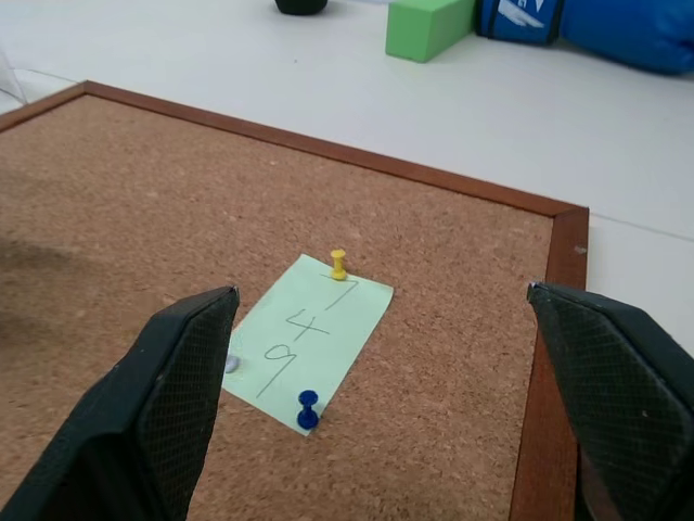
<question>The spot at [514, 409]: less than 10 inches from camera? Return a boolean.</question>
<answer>true</answer>
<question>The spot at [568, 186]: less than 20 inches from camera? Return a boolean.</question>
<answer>true</answer>
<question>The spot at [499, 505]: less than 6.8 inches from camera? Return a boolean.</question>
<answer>true</answer>
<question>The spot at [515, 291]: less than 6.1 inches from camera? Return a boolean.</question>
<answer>false</answer>
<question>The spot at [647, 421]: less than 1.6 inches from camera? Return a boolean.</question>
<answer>false</answer>
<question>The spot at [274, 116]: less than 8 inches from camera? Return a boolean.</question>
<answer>false</answer>
